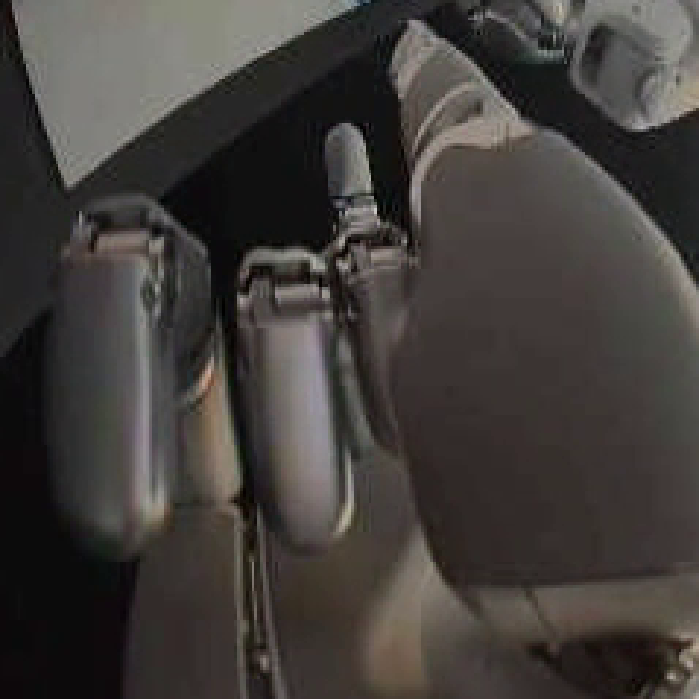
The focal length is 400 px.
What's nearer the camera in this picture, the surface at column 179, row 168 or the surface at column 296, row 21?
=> surface at column 296, row 21
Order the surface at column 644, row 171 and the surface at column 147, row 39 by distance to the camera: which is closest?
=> surface at column 147, row 39
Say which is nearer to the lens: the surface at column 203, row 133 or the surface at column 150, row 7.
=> surface at column 150, row 7
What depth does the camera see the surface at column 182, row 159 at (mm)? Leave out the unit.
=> 295
